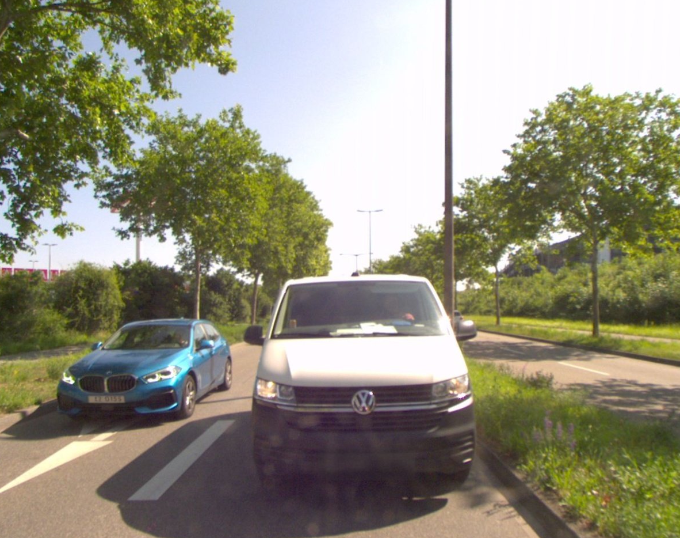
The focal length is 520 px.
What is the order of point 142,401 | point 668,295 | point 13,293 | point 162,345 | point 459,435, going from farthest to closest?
point 668,295 → point 13,293 → point 162,345 → point 142,401 → point 459,435

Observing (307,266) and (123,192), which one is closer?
(123,192)

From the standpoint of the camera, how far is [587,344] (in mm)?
20911

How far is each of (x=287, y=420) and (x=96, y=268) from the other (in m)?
27.7

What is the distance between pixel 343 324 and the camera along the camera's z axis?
20.0 ft

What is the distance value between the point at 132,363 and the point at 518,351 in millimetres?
16392

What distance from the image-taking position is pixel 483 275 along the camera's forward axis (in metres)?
51.4

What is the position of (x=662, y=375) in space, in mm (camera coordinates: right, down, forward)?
(8278, 2764, 13514)

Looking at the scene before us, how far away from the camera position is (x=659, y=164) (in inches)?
895

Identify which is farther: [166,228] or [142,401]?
[166,228]

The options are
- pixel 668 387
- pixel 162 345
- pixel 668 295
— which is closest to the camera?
pixel 162 345

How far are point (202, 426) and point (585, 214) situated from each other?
75.4ft

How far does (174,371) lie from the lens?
24.1 ft

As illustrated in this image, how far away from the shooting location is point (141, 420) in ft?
22.0

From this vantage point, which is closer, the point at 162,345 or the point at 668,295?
the point at 162,345

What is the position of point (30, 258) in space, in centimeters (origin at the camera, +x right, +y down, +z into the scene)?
(-691, -21, 1152)

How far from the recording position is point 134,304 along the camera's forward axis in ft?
105

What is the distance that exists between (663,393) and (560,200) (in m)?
15.9

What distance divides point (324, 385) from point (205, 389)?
5010mm

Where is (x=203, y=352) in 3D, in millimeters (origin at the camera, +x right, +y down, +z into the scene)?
(-2220, 1360, 8328)

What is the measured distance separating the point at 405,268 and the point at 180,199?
2057 inches

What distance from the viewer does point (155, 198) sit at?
21.4 m

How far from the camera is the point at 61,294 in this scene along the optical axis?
26698 mm
